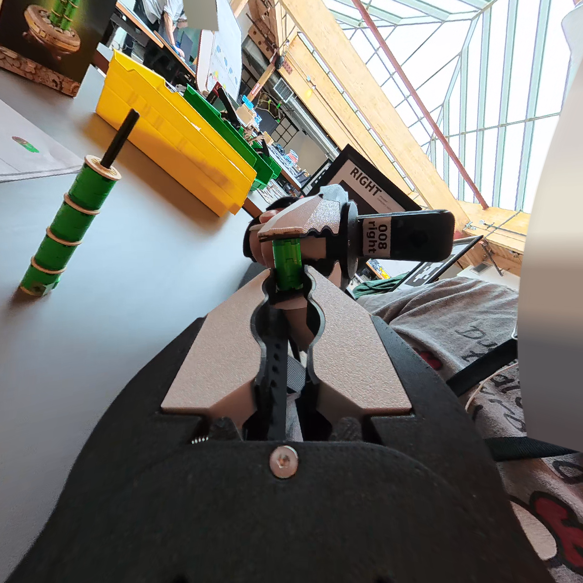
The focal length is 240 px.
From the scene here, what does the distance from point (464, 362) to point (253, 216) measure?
703mm

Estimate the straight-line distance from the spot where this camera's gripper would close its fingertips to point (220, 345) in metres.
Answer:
0.080

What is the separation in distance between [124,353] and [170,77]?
480.7 centimetres

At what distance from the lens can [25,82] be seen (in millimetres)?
327

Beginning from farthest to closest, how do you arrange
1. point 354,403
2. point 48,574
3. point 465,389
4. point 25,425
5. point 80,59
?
1. point 80,59
2. point 465,389
3. point 25,425
4. point 354,403
5. point 48,574

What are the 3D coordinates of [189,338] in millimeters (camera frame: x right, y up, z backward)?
(-36, -16, -86)

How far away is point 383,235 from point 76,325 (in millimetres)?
262

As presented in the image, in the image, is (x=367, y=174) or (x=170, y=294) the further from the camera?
(x=367, y=174)

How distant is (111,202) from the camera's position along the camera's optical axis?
0.294 metres

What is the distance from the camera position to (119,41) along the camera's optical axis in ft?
9.910

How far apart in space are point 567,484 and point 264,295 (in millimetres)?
257

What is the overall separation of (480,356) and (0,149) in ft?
1.707

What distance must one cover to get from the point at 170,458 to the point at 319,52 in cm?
696.9

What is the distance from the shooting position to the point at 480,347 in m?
0.278

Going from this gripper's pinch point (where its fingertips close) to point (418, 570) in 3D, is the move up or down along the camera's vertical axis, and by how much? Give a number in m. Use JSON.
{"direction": "down", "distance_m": 0.057}

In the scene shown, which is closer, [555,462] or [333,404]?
[333,404]

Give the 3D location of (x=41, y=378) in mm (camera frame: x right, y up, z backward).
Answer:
(-144, -50, -141)

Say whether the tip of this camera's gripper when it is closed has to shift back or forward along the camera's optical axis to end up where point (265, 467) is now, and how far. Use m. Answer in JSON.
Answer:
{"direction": "back", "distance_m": 0.103}

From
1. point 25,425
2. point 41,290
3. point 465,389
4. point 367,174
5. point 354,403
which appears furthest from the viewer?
point 367,174

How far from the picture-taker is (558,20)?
3664mm

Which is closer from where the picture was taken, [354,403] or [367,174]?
[354,403]

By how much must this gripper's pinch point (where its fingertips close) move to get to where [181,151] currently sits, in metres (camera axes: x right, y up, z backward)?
(-0.204, 0.246, -0.303)

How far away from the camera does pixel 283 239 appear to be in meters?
0.133

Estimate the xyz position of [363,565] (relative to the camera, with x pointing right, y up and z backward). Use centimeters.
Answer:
(1.1, -4.3, -3.8)

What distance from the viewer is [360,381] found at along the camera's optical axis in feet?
0.231

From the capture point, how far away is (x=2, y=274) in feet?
0.527

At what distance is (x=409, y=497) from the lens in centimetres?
4.5
